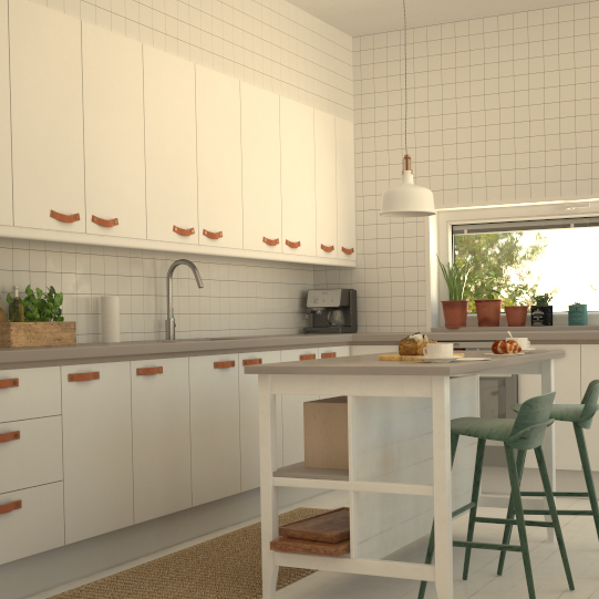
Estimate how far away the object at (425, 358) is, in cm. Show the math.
Opposite edges: (378, 357), (462, 358)
Real size ≈ 32.3 cm
Size in the image = √((462 - 378)² + (358 - 357)²) = 84 px
Focal length ≈ 980 px
Depth = focal length × real size / size in the image = 980 × 32.3 / 84 = 376.8 cm
